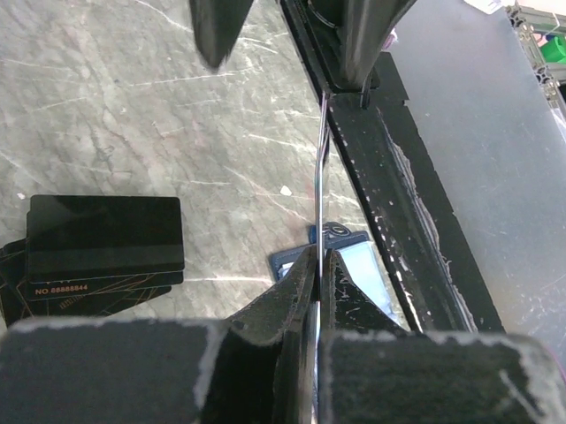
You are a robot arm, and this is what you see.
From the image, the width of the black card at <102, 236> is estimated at 52 millimeters.
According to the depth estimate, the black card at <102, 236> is 241 millimeters from the camera.
